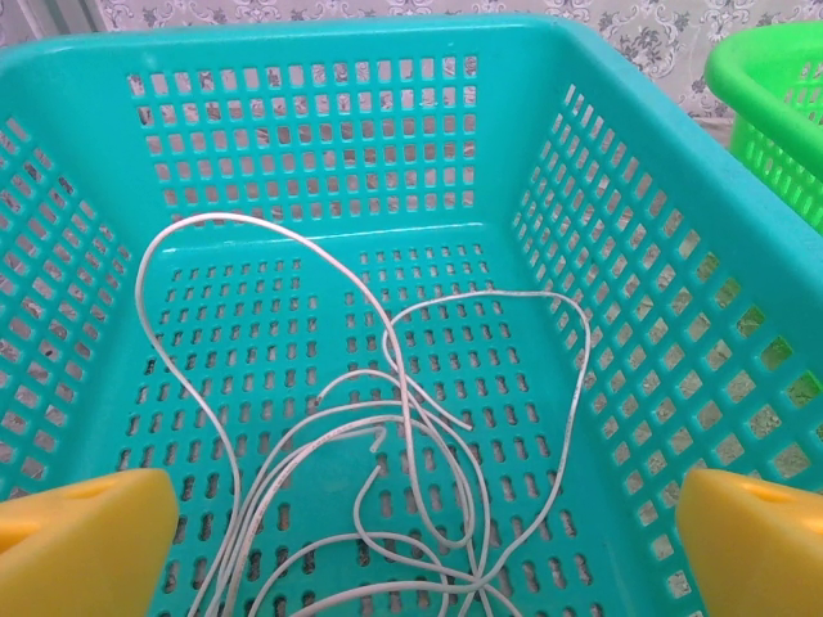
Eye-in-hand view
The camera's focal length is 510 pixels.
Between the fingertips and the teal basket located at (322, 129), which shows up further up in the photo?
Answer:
the teal basket located at (322, 129)
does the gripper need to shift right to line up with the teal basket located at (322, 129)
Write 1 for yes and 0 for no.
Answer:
0
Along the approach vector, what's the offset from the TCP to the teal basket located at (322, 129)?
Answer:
around 20.2 centimetres
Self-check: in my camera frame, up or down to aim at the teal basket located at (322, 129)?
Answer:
up
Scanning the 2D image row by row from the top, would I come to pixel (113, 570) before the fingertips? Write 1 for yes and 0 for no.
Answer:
0
